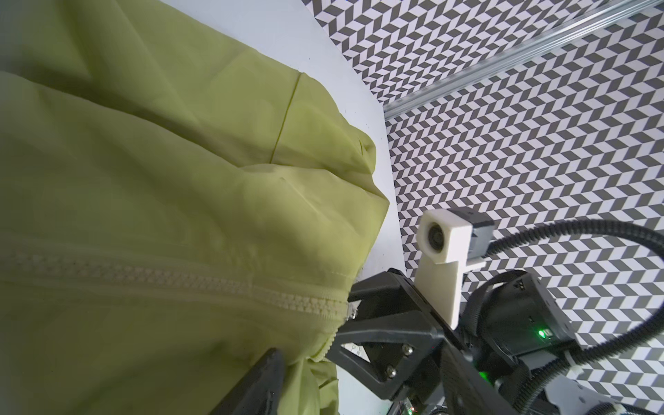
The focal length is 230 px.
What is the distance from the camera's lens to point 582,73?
541 millimetres

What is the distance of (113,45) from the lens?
0.122 m

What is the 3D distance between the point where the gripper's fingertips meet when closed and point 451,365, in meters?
0.037

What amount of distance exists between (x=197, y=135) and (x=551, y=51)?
785mm

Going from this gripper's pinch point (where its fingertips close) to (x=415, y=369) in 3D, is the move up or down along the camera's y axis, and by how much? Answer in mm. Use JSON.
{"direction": "down", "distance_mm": 47}

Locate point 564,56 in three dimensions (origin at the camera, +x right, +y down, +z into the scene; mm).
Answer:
(499, -381, 557)

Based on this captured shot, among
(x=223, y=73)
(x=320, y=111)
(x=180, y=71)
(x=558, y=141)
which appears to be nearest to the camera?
(x=180, y=71)

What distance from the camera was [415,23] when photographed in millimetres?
477

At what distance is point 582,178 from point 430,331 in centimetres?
62.9

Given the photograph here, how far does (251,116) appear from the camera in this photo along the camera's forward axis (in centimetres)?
18.9

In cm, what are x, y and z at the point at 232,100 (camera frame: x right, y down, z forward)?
(-9.5, -9.1, 18.0)

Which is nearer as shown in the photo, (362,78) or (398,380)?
(398,380)

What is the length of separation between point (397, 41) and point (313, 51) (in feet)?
0.695

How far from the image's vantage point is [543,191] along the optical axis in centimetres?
57.3

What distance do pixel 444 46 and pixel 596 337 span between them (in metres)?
0.707

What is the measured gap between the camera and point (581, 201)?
538mm

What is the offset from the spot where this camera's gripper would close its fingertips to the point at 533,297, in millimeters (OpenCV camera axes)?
(148, 4, 98)

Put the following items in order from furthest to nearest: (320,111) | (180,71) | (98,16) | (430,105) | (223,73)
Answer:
(430,105) > (320,111) > (223,73) > (180,71) > (98,16)

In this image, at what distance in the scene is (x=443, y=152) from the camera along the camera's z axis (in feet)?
2.250

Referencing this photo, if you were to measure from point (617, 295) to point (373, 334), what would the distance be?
66.3 cm

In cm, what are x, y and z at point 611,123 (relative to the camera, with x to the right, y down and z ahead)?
(56.8, -21.8, 51.7)

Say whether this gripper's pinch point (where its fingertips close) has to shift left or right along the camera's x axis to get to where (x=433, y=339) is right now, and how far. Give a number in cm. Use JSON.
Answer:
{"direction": "right", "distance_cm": 5.4}

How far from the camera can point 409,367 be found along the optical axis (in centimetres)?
16.8

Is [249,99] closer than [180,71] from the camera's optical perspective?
No

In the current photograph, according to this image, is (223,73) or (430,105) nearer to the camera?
(223,73)

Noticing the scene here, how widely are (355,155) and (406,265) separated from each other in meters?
0.544

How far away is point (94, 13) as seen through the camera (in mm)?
118
